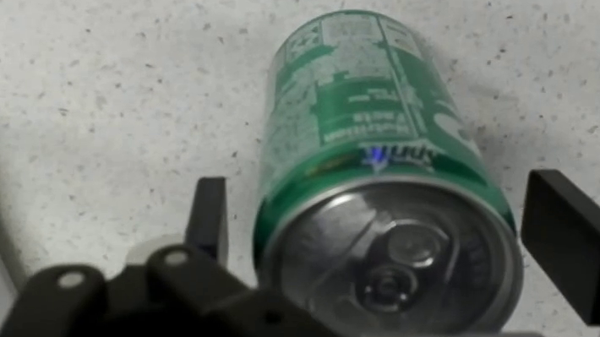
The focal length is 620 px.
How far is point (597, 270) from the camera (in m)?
0.13
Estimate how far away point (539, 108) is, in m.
0.22
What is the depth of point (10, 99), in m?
0.22
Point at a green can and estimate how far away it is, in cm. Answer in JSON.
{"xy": [386, 248], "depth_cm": 12.3}
